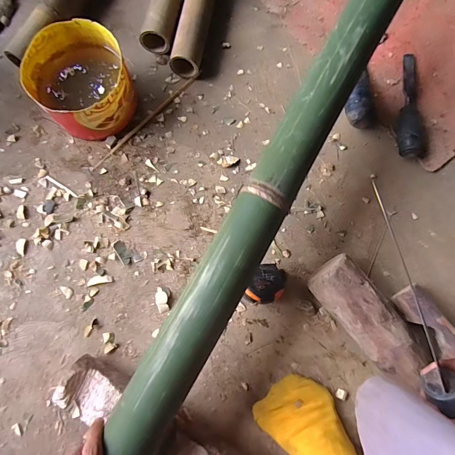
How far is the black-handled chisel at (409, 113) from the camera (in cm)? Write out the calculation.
Edges: (404, 54), (419, 158)
True size ≈ 17.8 cm
Apparent size = √((419 − 404)² + (158 − 54)²) = 105 px
Focal length ≈ 330 px
Distance = focal length × true size / apparent size = 330 × 17.8 / 105 = 55.9 cm
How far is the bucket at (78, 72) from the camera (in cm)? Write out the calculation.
Edges: (77, 17), (77, 138)
True size ≈ 19.6 cm
Apparent size = 138 − 17 = 121 px
Distance = focal length × true size / apparent size = 330 × 19.6 / 121 = 53.5 cm
